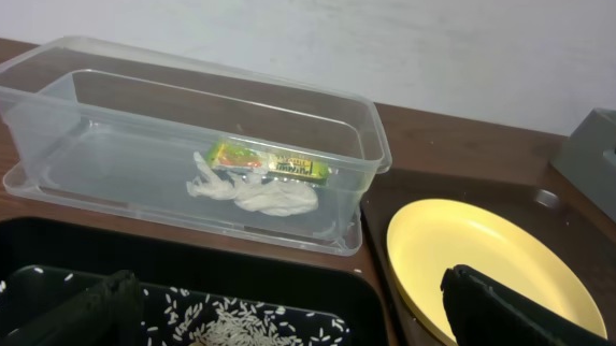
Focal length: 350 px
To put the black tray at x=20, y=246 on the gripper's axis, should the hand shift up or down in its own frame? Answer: down
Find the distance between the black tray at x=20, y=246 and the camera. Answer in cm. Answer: 23.6 cm
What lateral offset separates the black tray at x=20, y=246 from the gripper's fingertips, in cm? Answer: left: 18.3 cm
